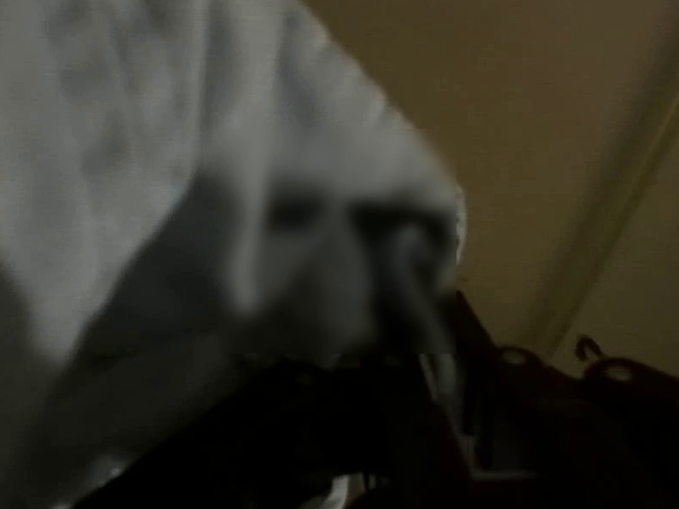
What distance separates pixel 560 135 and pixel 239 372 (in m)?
0.369

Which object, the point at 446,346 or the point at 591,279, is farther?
the point at 591,279

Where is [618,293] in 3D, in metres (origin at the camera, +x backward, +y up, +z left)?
(-0.474, -0.029, -0.206)

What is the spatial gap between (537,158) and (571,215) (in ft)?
0.160

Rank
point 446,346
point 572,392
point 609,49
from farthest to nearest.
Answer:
point 609,49 → point 446,346 → point 572,392

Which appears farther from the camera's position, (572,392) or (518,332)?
(518,332)

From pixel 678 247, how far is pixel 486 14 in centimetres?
20.9

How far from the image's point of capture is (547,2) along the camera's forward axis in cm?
43.0

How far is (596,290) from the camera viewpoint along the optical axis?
0.482 metres

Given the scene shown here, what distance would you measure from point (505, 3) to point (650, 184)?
6.25 inches

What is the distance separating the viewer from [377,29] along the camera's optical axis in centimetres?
47.9

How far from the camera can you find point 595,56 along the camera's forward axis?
0.426 metres

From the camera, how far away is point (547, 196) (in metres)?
0.472

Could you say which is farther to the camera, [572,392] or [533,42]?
[533,42]

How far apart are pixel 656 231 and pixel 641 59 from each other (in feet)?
0.384

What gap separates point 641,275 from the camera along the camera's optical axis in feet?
1.513

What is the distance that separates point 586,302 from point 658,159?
119 millimetres

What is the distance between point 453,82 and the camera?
476 mm

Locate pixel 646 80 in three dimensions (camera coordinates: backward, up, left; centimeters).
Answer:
(-41.9, 11.3, -19.8)

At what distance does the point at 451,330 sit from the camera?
149 millimetres

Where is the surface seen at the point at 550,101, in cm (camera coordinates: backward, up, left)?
(-44.9, 10.8, -14.7)

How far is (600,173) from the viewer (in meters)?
0.449

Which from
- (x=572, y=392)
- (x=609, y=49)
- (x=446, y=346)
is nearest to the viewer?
(x=572, y=392)
